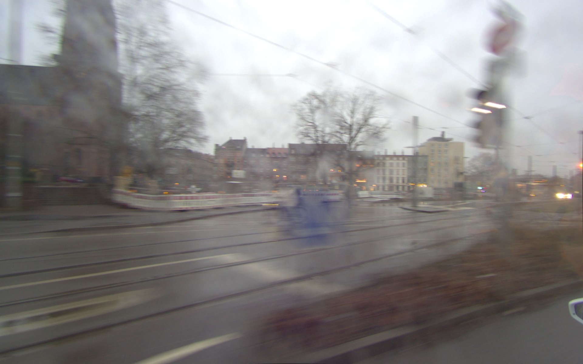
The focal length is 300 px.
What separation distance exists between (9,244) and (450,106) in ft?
33.2

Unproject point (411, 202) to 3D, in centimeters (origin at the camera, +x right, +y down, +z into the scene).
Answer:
(968, 145, 2448)

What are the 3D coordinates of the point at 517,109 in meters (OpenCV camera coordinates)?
(4.01, -1.30, 5.36)

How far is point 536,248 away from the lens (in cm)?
604

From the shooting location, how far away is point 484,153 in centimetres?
562

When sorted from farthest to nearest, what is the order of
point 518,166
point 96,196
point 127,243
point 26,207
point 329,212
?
point 96,196, point 127,243, point 26,207, point 518,166, point 329,212

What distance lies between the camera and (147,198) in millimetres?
21157

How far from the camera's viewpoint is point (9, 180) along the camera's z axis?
1650 centimetres

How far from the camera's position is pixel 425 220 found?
4474 mm

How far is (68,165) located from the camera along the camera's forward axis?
251ft

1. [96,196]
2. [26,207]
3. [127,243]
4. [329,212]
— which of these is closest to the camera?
[329,212]

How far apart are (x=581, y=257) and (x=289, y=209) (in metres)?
5.74

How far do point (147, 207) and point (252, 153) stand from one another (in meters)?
9.08

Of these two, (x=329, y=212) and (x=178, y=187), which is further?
(x=178, y=187)

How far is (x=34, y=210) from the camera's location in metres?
14.8

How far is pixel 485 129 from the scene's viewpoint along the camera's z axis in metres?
5.63

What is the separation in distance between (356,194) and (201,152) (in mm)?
19619

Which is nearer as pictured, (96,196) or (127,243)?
(127,243)

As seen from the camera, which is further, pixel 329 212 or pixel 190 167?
pixel 190 167

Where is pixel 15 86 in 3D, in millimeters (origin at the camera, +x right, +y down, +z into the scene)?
(-15488, -5229, 16668)

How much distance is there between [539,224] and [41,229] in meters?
14.4

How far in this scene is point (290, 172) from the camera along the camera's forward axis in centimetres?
307

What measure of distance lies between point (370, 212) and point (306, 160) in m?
0.79
